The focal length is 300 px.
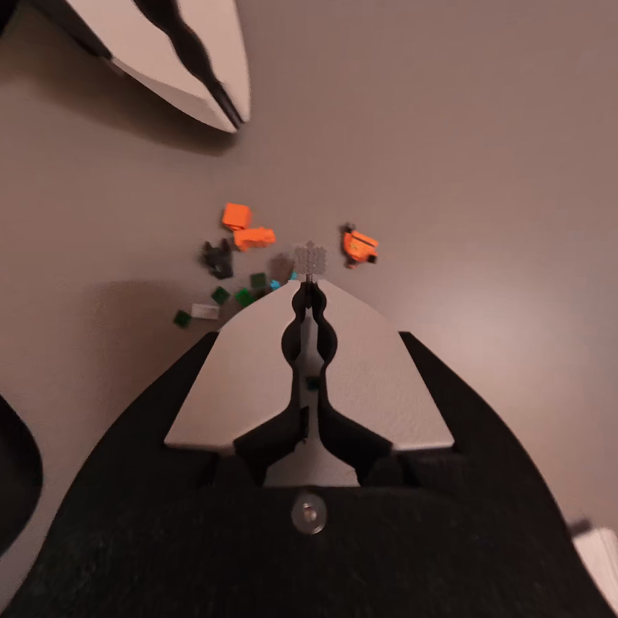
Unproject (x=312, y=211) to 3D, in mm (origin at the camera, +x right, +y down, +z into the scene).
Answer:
(2, -59, 179)

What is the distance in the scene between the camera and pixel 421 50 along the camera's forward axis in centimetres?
18.1

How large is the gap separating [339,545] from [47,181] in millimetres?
244

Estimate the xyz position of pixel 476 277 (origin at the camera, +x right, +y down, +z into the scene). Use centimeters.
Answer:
(9.8, -1.9, 17.4)

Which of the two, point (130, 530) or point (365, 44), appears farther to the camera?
point (365, 44)

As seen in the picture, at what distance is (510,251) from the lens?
0.174m

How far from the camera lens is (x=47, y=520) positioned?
6.82 inches

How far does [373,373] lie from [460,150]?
0.166 metres

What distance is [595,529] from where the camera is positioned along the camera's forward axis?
165 millimetres

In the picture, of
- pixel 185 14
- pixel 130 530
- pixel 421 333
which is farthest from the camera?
pixel 421 333

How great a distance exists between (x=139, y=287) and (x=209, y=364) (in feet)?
0.406

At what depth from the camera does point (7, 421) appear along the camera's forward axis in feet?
0.560

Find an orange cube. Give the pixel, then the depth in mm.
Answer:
(237, 216), 167 mm

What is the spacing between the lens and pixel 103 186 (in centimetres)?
18.2

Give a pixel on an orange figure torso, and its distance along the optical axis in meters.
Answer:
[358,246], 0.170 meters

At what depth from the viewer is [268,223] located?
0.179 m

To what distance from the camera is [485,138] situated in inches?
6.99

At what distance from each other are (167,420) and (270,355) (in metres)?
0.030

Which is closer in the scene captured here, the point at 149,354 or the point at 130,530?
the point at 130,530
